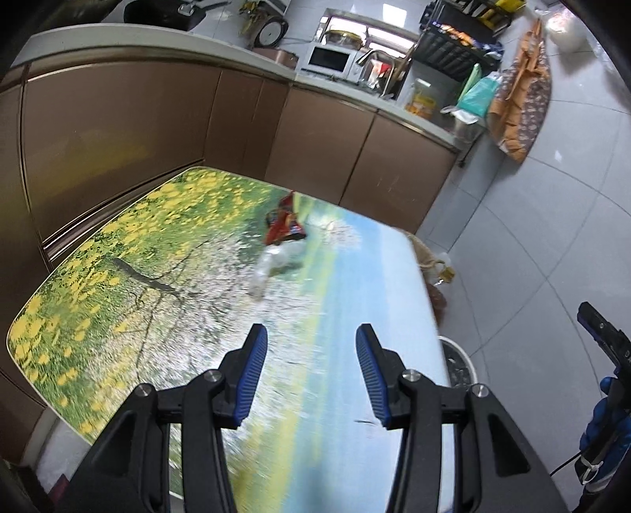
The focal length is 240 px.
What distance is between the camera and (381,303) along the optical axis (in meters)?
0.36

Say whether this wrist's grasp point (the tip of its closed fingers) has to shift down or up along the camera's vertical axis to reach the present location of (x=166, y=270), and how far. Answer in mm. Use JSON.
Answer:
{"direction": "up", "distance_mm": 28}

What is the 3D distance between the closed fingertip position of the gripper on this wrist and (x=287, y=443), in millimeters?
136

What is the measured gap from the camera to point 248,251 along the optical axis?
1.179ft

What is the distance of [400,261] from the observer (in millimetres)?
477

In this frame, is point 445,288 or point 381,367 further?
point 445,288

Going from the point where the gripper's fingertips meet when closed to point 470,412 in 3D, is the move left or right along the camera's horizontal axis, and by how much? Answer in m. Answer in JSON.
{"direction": "right", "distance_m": 0.050}

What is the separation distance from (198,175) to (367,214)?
95.9 cm

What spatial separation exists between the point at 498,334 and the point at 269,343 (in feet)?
2.24

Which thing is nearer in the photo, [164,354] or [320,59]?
[164,354]

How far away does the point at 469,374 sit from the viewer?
563 millimetres

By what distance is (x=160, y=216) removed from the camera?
35.7 cm

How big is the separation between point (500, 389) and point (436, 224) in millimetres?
801

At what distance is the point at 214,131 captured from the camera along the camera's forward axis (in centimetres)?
65.6

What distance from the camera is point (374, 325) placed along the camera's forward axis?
0.32 meters

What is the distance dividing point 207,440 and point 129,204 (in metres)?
0.58

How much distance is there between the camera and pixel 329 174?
3.950ft

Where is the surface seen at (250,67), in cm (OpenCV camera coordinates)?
(-21.0, -67.4, 59.9)

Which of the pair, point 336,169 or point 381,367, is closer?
point 381,367

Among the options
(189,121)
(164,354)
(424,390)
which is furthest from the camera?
(189,121)

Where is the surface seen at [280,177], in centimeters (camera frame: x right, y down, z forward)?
(-17.5, -48.9, 127.9)

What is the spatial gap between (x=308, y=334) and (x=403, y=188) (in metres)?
1.09

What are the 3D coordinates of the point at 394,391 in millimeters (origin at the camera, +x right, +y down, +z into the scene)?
(27, 42, 70)

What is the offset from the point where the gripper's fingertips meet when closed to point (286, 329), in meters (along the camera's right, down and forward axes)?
(-0.031, 0.040, 0.146)

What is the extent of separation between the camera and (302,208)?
1.708ft

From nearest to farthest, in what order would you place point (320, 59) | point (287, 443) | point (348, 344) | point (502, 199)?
point (287, 443), point (348, 344), point (502, 199), point (320, 59)

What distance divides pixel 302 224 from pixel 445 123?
57.73 inches
